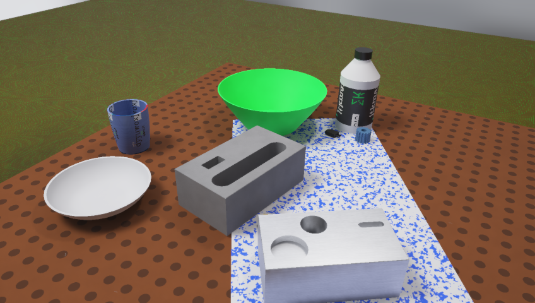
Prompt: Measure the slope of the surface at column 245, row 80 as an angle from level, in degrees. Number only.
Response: 59

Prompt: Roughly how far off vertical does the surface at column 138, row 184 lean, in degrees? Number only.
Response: 52

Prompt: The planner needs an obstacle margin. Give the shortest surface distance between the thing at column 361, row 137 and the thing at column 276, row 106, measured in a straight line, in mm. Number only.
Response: 78

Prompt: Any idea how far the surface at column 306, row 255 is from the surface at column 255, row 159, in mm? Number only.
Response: 204

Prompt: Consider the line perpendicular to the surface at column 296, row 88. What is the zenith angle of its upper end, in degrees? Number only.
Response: 57

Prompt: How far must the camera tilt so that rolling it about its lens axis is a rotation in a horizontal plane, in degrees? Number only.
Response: 58

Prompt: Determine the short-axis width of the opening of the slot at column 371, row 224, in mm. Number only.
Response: 9

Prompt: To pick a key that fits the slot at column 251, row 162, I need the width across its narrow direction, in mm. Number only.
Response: 28

